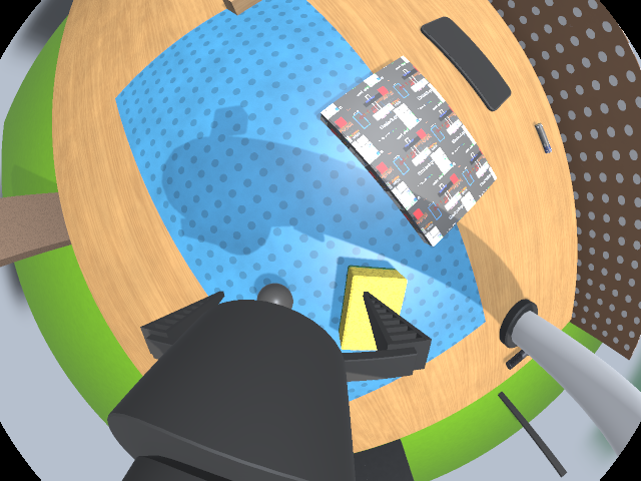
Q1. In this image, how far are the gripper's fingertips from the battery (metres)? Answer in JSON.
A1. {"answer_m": 0.434}

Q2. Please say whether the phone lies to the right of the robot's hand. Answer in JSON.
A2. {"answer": true}

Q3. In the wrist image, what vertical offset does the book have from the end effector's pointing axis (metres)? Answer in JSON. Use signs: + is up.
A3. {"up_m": 0.126}

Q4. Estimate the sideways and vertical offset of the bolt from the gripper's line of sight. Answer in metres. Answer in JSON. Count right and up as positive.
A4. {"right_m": 0.391, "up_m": -0.201}

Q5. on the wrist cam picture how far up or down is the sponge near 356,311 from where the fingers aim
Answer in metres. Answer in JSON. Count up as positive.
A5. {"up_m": -0.041}

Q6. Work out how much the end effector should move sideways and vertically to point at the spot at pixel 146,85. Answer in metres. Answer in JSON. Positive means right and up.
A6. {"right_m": -0.225, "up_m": 0.249}

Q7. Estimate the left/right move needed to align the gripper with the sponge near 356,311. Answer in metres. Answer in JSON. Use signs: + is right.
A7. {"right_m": 0.058}

